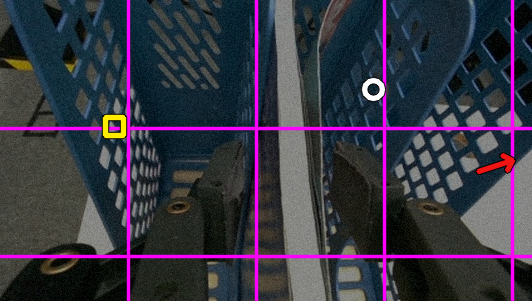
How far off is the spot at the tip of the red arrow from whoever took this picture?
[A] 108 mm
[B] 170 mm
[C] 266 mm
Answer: B
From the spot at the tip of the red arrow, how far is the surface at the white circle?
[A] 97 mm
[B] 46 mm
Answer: A
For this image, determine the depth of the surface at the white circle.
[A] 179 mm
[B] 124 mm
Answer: A
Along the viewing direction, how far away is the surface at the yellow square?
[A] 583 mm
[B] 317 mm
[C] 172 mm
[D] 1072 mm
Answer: C
